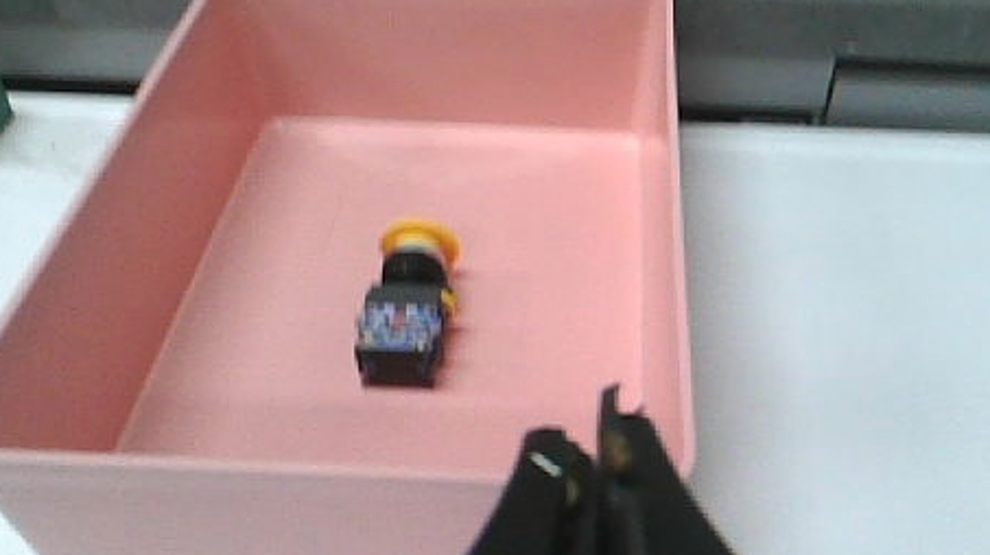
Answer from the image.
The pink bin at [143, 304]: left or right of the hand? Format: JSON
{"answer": "left"}

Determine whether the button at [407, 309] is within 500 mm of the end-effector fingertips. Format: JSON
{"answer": true}

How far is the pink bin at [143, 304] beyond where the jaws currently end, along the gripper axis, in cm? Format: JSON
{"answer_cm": 32.8}

